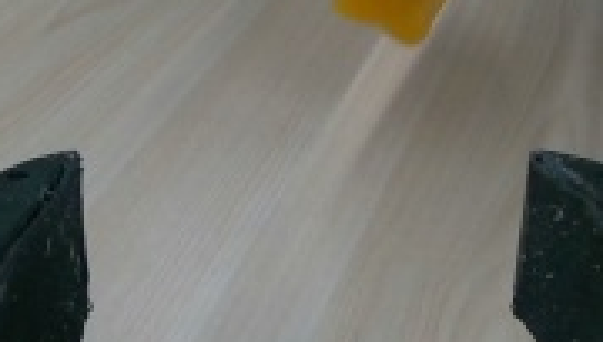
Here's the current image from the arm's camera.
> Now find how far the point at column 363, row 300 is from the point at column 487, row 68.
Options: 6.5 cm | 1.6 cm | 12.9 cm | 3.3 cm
12.9 cm
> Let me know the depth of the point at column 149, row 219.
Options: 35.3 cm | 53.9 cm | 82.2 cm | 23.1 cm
23.1 cm
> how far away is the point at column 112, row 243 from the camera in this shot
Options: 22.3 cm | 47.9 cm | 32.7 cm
22.3 cm
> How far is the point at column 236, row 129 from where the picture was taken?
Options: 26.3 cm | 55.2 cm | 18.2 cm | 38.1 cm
26.3 cm
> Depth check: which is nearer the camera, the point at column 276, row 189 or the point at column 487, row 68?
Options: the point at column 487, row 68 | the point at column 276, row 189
the point at column 276, row 189
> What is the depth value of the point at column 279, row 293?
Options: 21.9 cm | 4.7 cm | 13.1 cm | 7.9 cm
21.9 cm
